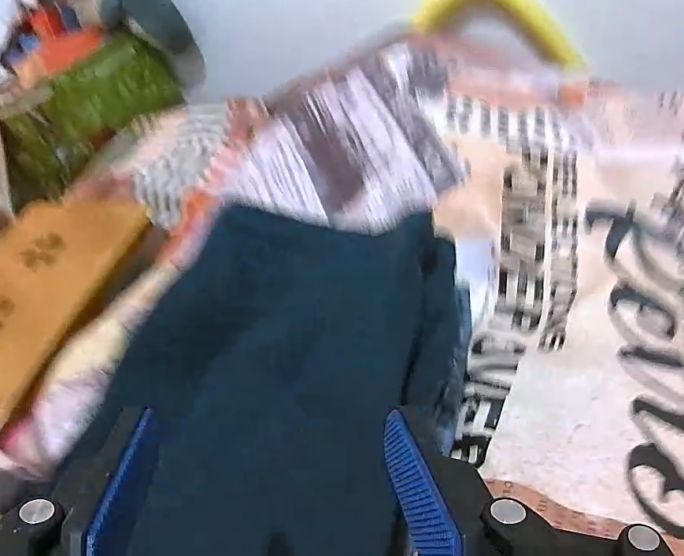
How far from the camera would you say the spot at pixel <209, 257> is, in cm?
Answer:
31.5
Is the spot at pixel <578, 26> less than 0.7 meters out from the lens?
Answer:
no
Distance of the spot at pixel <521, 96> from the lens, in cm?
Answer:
44.8
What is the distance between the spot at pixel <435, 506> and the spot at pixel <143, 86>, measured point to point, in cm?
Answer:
156.7
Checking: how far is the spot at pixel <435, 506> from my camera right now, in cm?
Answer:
8.0
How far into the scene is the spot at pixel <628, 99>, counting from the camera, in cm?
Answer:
41.4
